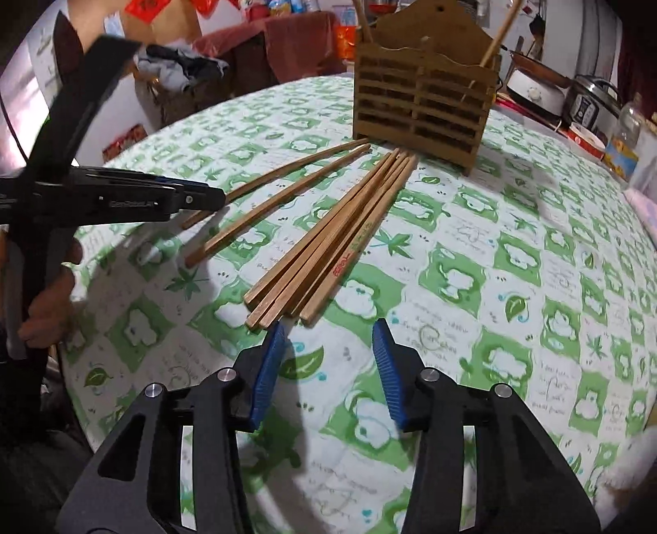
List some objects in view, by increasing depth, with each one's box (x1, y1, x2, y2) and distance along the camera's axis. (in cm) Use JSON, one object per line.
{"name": "wooden chopstick", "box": [244, 157, 386, 306], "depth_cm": 13.3}
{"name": "wooden chopstick", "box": [259, 171, 393, 328], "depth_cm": 14.1}
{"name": "wooden chopstick", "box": [246, 150, 398, 329], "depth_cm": 15.0}
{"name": "wooden chopstick", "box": [181, 138, 368, 230], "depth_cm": 18.3}
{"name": "wooden utensil holder", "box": [353, 0, 500, 174], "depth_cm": 18.7}
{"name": "wooden chopstick", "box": [285, 154, 411, 318], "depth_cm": 21.4}

